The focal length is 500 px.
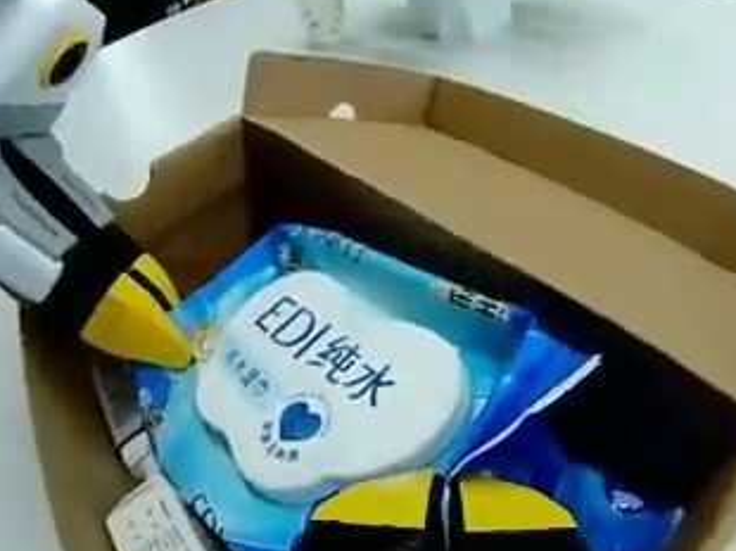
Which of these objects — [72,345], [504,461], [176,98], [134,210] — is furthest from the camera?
[176,98]

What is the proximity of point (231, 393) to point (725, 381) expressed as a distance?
0.153 meters

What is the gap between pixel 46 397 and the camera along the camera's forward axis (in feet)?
0.525

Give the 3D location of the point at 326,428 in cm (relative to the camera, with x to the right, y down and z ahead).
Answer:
(-1.3, 4.5, 14.3)

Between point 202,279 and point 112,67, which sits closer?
point 202,279

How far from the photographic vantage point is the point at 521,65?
485mm

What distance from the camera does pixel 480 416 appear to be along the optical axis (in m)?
0.116

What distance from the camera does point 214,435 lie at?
162 mm

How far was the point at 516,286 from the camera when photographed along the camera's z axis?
0.481 feet

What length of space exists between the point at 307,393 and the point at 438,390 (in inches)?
1.69

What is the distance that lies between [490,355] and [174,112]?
22.57 inches

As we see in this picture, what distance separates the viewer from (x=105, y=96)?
0.762 m

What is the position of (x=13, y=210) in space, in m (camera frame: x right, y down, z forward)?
(-0.138, -0.021, 0.157)

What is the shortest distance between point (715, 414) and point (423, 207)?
118 millimetres

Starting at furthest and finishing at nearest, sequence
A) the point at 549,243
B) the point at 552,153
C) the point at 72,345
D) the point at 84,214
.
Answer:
the point at 552,153 → the point at 72,345 → the point at 84,214 → the point at 549,243

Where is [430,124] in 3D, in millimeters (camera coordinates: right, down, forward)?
(46, -113, 363)

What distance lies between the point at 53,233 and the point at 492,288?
164 millimetres

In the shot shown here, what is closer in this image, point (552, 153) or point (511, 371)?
point (511, 371)

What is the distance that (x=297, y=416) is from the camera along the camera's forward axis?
150 mm

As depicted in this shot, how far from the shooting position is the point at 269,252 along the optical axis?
226 millimetres

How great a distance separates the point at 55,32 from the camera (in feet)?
0.480

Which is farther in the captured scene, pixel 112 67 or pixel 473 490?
pixel 112 67

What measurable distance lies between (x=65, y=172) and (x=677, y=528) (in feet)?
0.890
